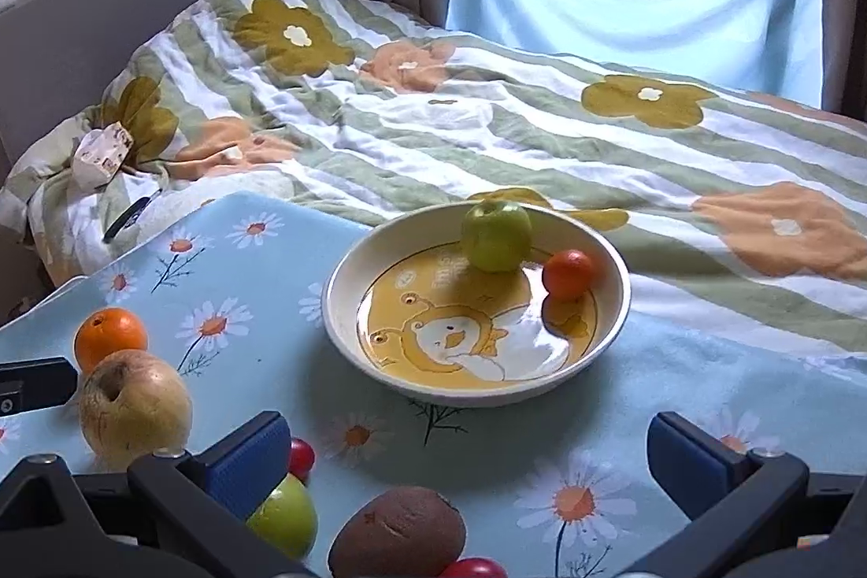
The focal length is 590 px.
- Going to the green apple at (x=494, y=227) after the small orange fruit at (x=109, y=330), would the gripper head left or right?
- Right.
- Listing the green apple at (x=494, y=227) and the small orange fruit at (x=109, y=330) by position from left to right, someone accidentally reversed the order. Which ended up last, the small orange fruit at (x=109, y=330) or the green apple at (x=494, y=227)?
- The small orange fruit.
